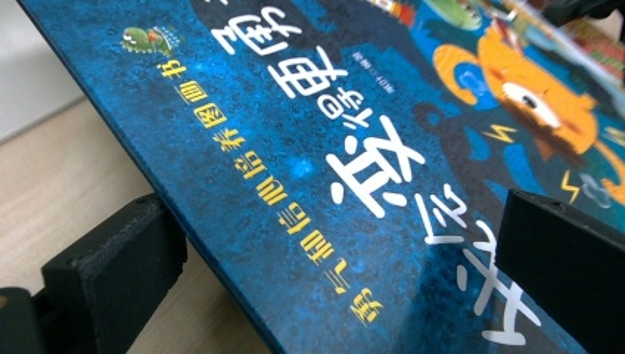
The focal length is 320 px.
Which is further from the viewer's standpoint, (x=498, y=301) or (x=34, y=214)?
(x=34, y=214)

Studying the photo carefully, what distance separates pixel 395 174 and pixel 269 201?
0.043 m

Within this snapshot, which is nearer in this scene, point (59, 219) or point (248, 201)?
point (248, 201)

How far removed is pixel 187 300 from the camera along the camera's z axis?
122 mm

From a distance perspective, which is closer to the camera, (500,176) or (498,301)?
(498,301)

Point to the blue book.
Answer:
(295, 148)

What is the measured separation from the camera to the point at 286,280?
0.073 metres

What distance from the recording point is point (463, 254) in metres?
0.095

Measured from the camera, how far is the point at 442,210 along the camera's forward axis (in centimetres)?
10.1

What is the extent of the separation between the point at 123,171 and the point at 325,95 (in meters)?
0.093

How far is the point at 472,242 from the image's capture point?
0.323 ft

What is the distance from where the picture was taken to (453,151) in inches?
4.87

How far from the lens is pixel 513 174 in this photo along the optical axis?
0.132 meters

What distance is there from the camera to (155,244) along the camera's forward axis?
7.0 centimetres

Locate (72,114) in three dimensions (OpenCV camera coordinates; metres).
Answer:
(-0.107, -0.028, 0.141)

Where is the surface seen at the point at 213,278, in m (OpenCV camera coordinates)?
(-0.039, 0.040, 0.127)

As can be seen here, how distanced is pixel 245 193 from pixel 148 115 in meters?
0.033

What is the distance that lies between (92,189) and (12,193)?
0.026 metres
